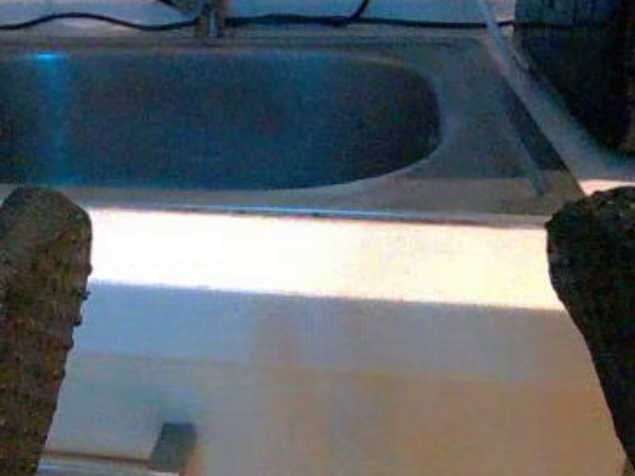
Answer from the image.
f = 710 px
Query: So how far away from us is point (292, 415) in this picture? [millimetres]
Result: 289 millimetres
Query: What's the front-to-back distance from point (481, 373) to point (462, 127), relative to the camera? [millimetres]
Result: 164 millimetres
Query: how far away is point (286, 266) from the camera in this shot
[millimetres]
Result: 277 millimetres
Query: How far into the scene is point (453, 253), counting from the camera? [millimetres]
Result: 284 millimetres
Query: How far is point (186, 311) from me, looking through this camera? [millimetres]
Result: 269 millimetres
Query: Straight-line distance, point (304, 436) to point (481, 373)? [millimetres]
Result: 78 millimetres
